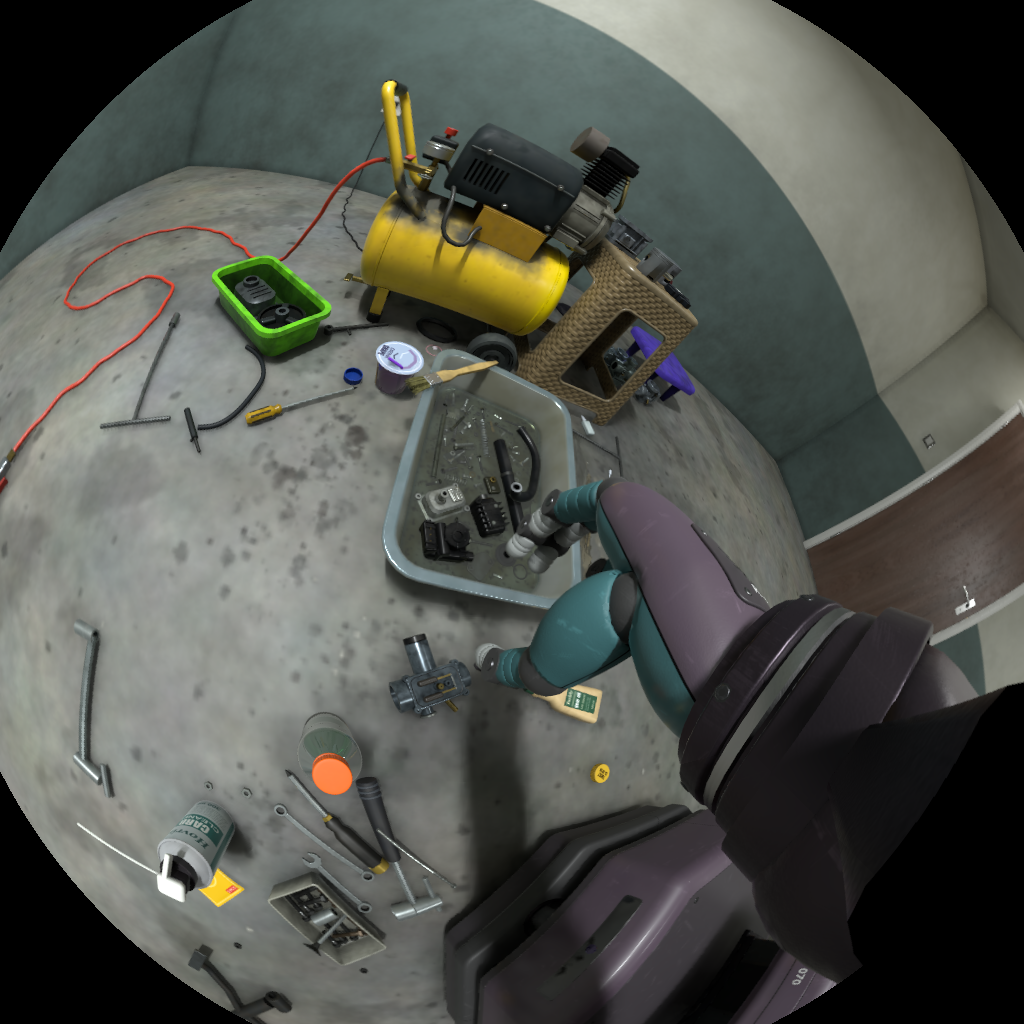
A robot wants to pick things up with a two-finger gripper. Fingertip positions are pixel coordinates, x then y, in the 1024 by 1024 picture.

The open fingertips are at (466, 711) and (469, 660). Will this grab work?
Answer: No

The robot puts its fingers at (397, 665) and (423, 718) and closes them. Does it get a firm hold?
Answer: Yes

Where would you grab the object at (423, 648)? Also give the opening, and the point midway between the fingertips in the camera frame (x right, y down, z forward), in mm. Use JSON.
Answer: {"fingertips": [[443, 708], [450, 655]], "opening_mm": 66, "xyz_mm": [-78, 203, 374]}

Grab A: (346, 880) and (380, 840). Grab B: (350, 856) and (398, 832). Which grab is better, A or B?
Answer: B

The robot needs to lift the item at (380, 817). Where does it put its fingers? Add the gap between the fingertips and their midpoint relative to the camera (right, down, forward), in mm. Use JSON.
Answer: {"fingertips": [[349, 858], [402, 833]], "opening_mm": 75, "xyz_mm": [-157, 385, 242]}

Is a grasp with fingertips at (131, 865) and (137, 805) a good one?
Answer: No

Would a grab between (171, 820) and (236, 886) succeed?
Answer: No

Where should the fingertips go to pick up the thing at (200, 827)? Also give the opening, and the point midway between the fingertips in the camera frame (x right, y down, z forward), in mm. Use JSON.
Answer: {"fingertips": [[145, 850], [219, 880]], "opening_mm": 69, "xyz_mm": [-255, 274, 64]}

